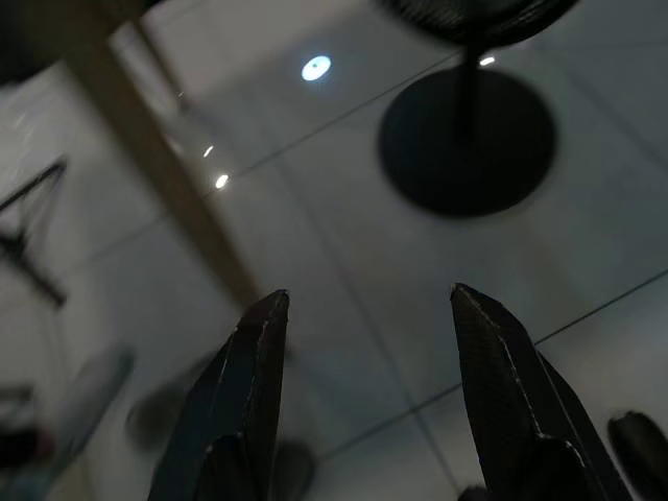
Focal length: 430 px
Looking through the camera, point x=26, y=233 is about 946mm away.
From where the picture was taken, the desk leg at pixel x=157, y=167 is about 351mm away.
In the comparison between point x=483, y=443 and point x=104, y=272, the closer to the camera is point x=483, y=443.
